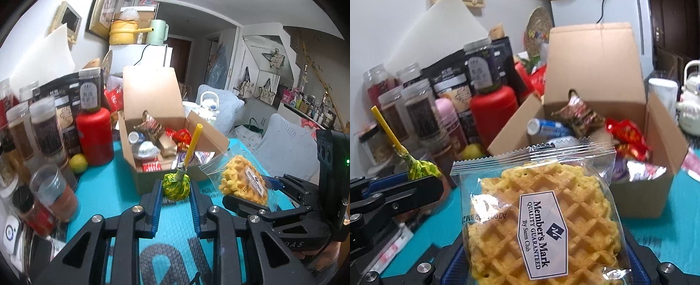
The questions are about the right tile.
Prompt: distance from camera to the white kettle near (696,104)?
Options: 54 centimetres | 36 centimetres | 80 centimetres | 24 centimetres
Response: 36 centimetres

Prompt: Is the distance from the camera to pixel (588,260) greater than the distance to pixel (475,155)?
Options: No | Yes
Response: No

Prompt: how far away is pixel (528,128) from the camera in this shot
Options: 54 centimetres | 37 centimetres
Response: 37 centimetres

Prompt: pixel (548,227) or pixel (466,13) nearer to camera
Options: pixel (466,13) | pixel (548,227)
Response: pixel (548,227)

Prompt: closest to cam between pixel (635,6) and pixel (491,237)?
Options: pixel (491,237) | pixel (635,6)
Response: pixel (491,237)

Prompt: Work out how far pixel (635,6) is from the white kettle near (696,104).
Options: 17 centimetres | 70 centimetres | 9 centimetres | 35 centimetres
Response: 70 centimetres

